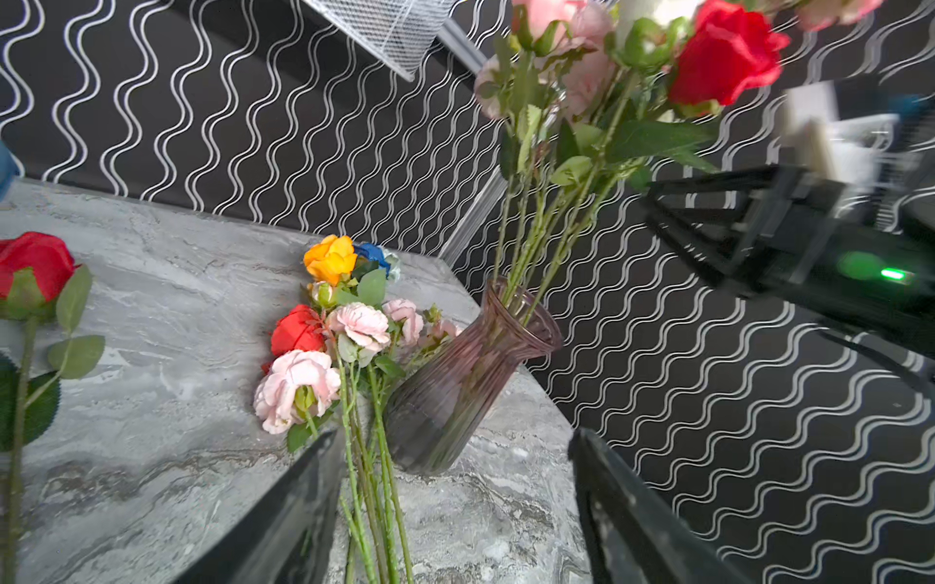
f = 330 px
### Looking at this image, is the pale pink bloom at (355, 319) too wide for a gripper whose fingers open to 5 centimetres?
No

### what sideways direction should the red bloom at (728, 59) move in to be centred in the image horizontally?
Left

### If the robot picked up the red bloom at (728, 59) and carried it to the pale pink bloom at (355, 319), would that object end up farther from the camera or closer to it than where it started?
Farther

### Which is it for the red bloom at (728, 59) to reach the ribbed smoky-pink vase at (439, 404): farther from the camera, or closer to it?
Farther

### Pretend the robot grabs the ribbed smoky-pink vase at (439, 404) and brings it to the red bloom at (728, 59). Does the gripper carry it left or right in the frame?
Right

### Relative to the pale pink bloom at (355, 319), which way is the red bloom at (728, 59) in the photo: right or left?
Right

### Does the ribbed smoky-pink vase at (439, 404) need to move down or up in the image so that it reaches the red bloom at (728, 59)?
Up

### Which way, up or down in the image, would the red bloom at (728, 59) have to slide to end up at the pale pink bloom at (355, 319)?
Down

